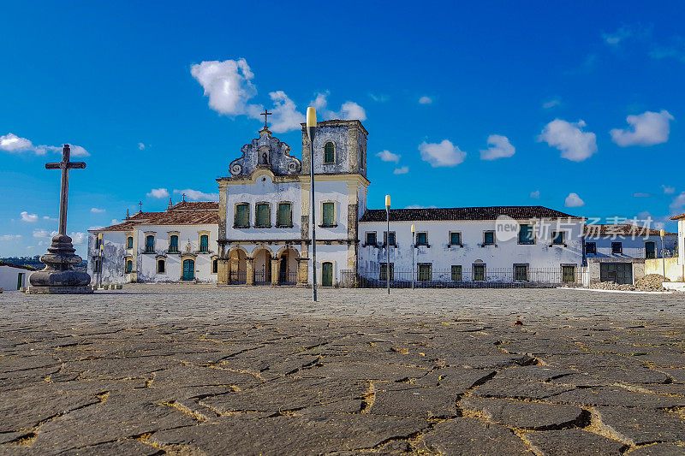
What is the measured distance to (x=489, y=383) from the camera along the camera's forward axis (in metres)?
3.52

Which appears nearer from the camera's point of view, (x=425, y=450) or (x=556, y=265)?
(x=425, y=450)

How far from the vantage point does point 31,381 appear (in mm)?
3506

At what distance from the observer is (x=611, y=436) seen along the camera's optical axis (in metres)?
2.44

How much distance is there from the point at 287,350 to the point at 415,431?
249cm

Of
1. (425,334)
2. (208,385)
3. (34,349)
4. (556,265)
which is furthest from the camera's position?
(556,265)

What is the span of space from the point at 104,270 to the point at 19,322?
38489 mm

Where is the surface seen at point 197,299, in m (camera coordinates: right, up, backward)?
(-4.27, -2.09, -15.88)

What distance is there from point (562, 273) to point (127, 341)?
3246 centimetres

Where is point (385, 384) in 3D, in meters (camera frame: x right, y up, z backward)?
(0.28, -1.01, -3.48)

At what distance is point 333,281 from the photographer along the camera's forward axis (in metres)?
33.9

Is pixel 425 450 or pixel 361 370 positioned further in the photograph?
pixel 361 370

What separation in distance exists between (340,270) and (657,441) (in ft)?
103

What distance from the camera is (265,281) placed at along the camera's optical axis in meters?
36.2

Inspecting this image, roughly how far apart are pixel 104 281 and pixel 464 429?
4474cm

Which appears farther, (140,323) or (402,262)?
(402,262)

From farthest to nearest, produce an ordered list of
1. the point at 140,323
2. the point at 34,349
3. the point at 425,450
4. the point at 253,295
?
the point at 253,295
the point at 140,323
the point at 34,349
the point at 425,450

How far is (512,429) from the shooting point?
8.32 ft

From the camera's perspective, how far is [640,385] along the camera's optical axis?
3.47m

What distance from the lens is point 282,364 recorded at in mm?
4129

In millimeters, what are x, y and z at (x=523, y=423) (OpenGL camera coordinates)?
(883, -956, -2631)

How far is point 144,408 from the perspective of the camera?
2.86 meters

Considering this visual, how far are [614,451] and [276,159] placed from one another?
34.1 m
